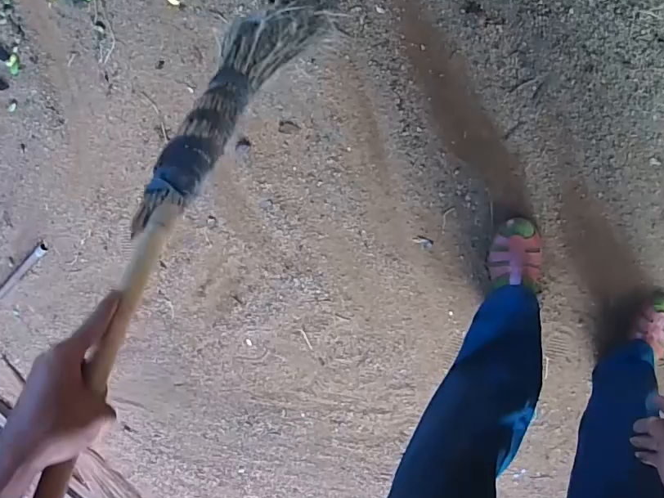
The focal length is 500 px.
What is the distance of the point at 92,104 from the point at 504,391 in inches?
42.15

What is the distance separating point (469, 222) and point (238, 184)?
47.6 centimetres

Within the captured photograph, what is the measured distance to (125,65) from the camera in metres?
1.002

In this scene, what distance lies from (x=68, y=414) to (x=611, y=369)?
89.6cm

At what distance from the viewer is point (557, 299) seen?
90.1cm

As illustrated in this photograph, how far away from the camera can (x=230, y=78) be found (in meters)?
0.611

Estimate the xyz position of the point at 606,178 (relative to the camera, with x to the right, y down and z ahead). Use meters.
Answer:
(0.482, -0.138, 0.783)

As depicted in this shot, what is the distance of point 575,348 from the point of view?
92.1 cm

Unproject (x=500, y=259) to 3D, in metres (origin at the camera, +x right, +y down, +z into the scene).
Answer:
(0.308, 0.012, 0.882)

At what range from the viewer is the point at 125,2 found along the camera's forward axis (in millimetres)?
929

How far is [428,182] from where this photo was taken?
0.908m

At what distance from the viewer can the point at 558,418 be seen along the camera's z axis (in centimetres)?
100.4

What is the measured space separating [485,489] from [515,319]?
0.985 ft

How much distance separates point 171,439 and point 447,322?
1073mm

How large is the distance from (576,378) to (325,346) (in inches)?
22.59

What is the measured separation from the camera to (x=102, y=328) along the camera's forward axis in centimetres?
39.3

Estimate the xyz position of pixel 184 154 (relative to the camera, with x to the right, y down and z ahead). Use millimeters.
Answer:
(-156, -106, 522)

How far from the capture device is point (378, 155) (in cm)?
92.2
